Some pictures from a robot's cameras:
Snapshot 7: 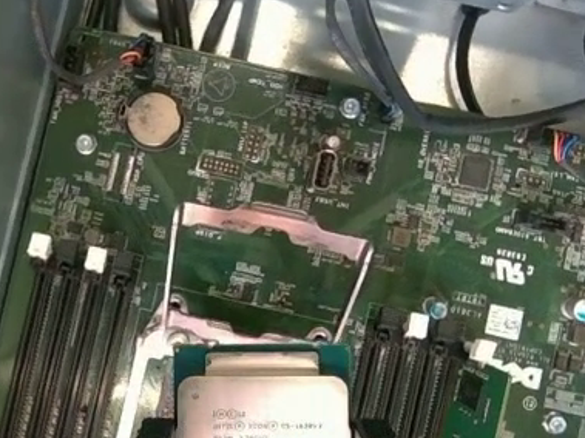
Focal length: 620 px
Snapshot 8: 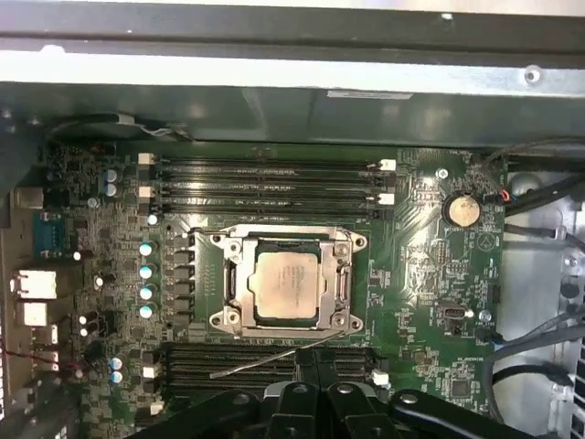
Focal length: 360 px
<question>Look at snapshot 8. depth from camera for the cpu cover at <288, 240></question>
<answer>Roughly 236 millimeters.</answer>
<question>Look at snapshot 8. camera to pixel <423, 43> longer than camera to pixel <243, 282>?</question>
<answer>No.</answer>
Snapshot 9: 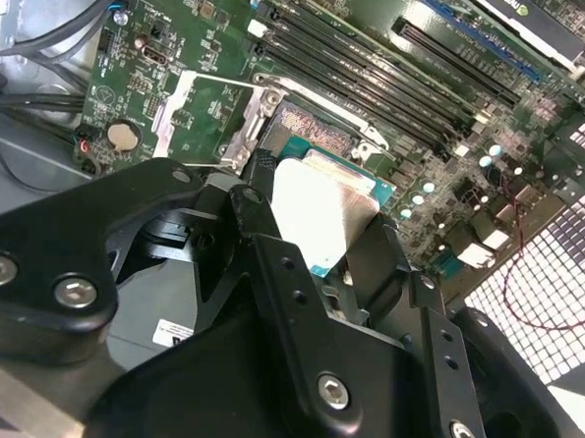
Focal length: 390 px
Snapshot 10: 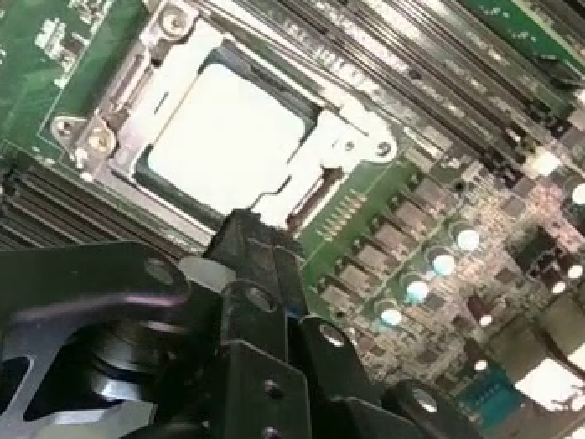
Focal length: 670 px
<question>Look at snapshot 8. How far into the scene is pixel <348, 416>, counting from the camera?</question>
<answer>Roughly 95 millimeters.</answer>
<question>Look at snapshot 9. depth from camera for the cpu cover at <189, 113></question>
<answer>Roughly 261 millimeters.</answer>
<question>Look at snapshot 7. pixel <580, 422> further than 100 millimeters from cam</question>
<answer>Yes.</answer>
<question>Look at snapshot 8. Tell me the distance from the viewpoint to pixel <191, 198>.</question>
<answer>Roughly 236 millimeters.</answer>
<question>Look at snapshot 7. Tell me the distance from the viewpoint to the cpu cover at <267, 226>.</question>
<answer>Roughly 225 millimeters.</answer>
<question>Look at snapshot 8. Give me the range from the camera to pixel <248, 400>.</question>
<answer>Roughly 107 millimeters.</answer>
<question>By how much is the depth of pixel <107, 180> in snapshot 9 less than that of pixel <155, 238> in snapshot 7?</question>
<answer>140 millimeters.</answer>
